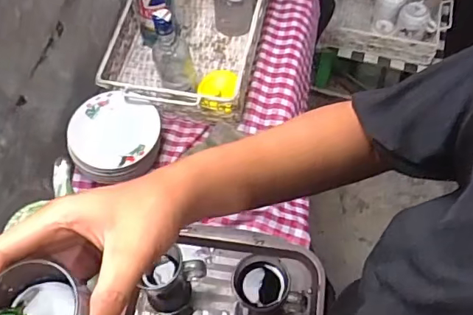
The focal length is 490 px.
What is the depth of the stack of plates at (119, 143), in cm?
82.8
